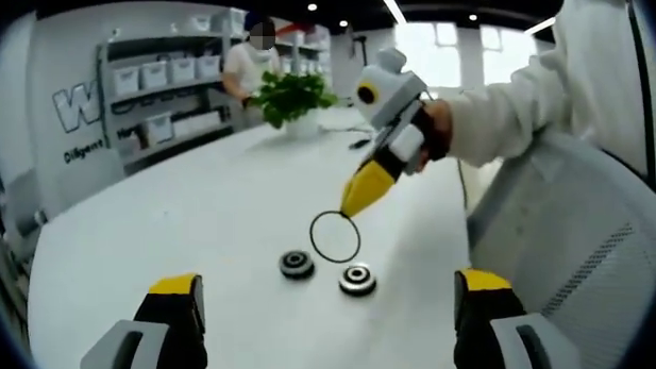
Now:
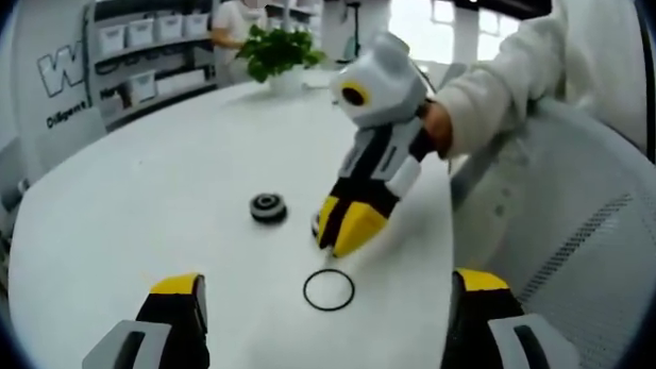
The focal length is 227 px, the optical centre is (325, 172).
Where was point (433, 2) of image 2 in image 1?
[435, 26]
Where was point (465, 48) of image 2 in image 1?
[471, 69]
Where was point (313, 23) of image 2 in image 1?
[322, 60]
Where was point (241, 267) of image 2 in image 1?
[274, 319]
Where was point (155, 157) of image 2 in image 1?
[179, 207]
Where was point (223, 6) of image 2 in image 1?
[233, 50]
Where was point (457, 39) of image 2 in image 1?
[463, 61]
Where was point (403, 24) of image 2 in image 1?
[409, 52]
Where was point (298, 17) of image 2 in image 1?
[307, 54]
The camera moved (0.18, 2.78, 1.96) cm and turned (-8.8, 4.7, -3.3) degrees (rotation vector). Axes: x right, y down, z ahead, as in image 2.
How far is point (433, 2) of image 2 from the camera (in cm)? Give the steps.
Match in image 1: (435, 26)
Lens distortion: too large to triangulate
Depth ≈ 359.3 cm
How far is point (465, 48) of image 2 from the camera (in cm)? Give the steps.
Match in image 1: (471, 69)
Lens distortion: too large to triangulate
Depth ≈ 377.5 cm
